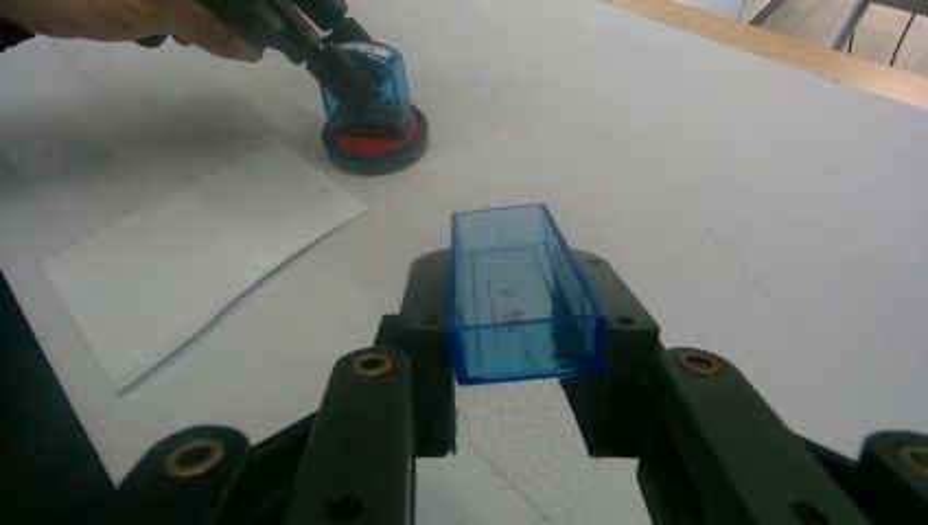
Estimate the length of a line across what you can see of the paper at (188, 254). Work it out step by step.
Physical size ≈ 14.8 cm
Edges: (80, 327), (316, 170)
Size in pixels = √((316 − 80)² + (327 − 170)²) = 283 px
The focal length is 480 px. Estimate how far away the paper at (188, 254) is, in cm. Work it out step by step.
Depth = focal length × physical size ÷ size in pixels = 480 × 14.8 ÷ 283 = 25.1 cm
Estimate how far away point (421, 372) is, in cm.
7.8
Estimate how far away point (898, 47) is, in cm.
142.6
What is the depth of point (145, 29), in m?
0.248
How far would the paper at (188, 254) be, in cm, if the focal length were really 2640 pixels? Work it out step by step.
Depth = focal length × physical size ÷ size in pixels = 2640 × 14.8 ÷ 283 = 138.1 cm
